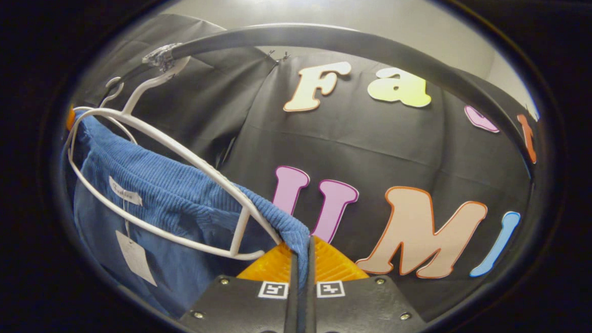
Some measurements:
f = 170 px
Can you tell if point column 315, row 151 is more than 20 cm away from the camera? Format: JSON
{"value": true}
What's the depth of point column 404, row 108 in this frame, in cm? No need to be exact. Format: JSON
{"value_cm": 39}
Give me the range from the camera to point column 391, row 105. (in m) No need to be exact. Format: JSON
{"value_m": 0.42}
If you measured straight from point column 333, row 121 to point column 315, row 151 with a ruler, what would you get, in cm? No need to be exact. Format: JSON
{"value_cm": 13}
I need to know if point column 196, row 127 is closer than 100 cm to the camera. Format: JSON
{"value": true}
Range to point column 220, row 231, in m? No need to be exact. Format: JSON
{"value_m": 0.14}
